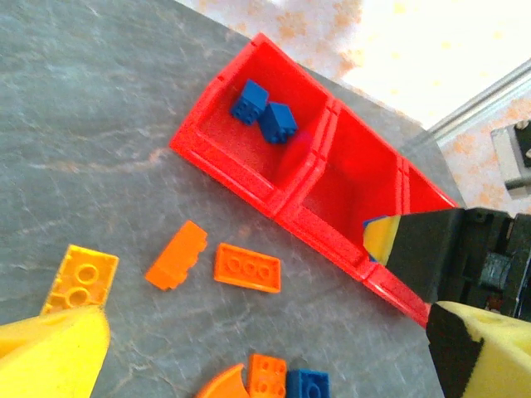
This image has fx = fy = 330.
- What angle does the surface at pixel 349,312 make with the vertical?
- 90°
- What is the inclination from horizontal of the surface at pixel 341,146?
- 88°
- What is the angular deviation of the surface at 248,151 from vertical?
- 89°
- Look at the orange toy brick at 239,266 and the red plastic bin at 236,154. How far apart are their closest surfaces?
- 3.5 centimetres
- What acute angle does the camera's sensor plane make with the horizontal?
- 46°
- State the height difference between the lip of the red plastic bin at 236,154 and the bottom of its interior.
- 7.6 centimetres
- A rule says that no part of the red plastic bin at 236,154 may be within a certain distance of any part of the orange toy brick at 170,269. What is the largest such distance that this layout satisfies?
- 5.8 centimetres
